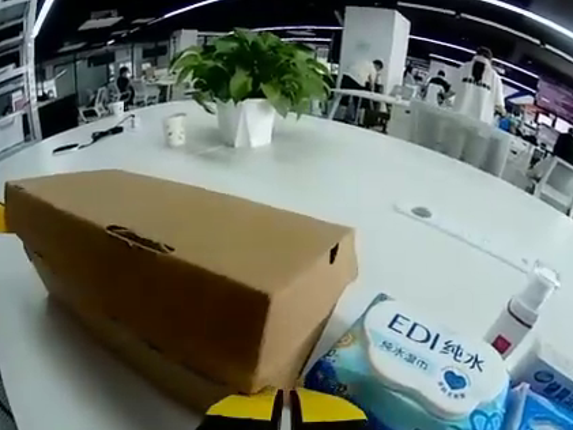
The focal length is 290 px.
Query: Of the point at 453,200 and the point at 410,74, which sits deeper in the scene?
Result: The point at 410,74.
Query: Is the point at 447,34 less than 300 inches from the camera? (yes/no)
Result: Yes.
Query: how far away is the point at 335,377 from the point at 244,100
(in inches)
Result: 24.1 inches.
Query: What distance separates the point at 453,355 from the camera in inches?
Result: 5.6 inches.
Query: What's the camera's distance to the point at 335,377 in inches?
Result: 5.9 inches.
